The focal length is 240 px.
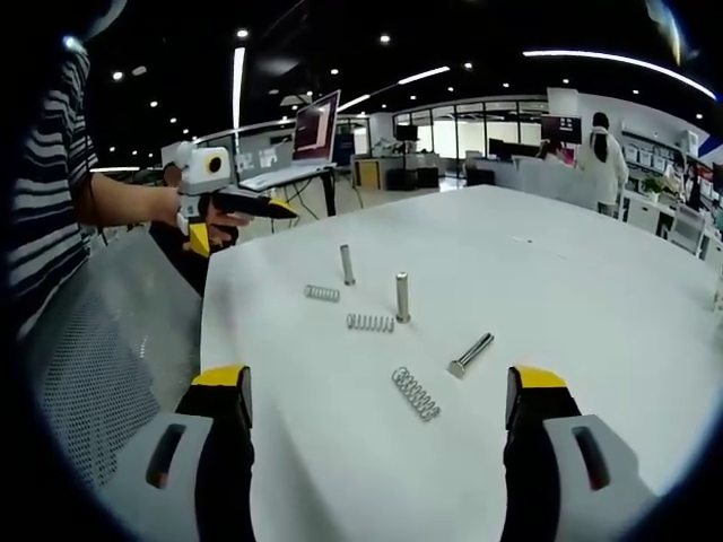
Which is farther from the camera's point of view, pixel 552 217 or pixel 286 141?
pixel 286 141

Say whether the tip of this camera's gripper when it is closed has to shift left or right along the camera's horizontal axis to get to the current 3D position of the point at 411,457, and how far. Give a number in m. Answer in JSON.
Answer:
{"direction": "right", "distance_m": 0.024}

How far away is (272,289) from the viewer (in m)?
0.350

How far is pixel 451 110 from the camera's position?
4777 mm

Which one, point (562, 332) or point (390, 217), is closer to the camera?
point (562, 332)

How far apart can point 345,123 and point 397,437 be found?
6356mm

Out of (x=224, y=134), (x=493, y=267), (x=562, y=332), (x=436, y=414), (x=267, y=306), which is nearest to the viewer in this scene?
(x=436, y=414)

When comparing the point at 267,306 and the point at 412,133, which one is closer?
the point at 267,306

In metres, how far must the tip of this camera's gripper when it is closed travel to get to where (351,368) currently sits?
0.091

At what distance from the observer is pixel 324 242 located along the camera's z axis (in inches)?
20.28

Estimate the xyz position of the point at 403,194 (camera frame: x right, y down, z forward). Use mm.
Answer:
(673, -1482, 4688)

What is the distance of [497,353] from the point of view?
19.7 cm

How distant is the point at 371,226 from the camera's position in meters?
0.580

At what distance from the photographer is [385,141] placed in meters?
5.257

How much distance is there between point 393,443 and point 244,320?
24.3 cm

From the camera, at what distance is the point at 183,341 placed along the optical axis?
9.45 inches

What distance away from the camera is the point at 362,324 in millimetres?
261

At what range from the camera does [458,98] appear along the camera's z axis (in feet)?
14.876

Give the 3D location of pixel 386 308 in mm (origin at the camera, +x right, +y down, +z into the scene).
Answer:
(20, 50, 286)

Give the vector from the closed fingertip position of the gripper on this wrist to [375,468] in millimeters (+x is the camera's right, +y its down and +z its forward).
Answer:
(-1, 74, -6)

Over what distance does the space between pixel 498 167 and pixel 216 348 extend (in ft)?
16.562

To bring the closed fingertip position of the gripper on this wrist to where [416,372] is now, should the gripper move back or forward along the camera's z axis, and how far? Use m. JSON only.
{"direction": "forward", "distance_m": 0.070}

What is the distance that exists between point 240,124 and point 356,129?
2965mm

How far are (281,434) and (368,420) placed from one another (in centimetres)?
7.1

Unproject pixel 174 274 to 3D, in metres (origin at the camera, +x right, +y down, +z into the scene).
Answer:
(-0.340, 0.013, 0.312)

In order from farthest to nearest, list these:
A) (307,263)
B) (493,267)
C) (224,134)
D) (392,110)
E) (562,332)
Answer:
(392,110) > (224,134) > (307,263) > (493,267) > (562,332)

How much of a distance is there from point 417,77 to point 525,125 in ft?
8.664
